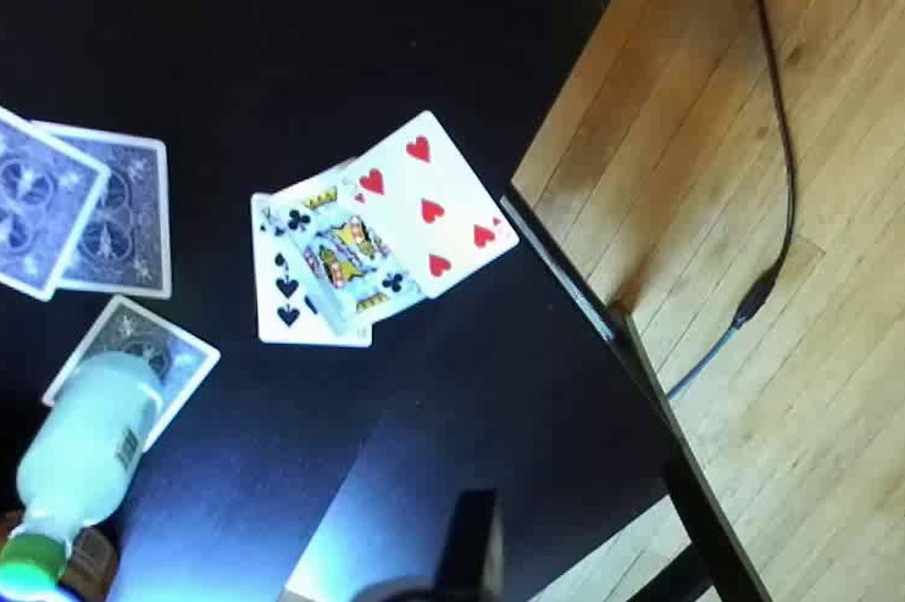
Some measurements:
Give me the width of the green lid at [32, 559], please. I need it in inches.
1.0 inches

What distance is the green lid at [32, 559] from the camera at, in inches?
15.4 inches

